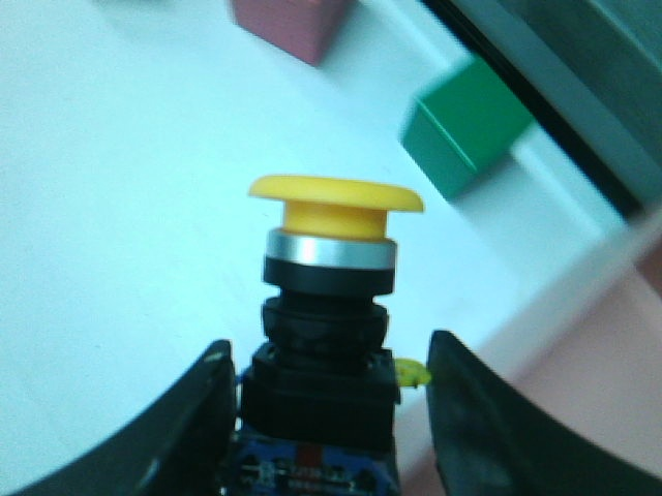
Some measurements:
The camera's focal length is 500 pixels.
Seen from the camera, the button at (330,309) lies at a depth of 9.6 cm.
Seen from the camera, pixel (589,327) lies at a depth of 29.1 cm.
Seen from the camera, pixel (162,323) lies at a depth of 27.2 cm.
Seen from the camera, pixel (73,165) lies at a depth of 28.8 cm.
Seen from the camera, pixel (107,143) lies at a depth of 29.3 cm.
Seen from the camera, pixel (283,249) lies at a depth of 9.7 cm.
